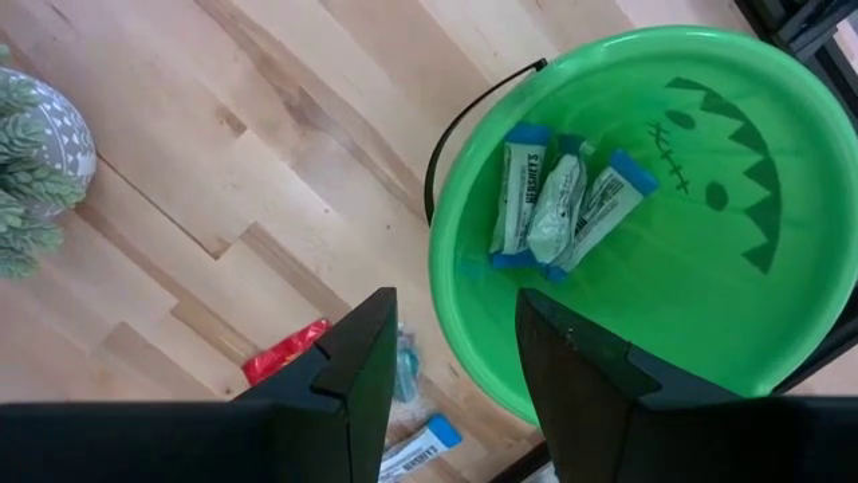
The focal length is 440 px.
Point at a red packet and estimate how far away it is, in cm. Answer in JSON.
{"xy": [263, 364], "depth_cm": 32.7}
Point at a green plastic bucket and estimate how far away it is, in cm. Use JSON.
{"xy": [716, 281], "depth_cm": 22.1}
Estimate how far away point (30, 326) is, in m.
0.322
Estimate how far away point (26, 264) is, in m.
0.234
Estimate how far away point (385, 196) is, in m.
0.296
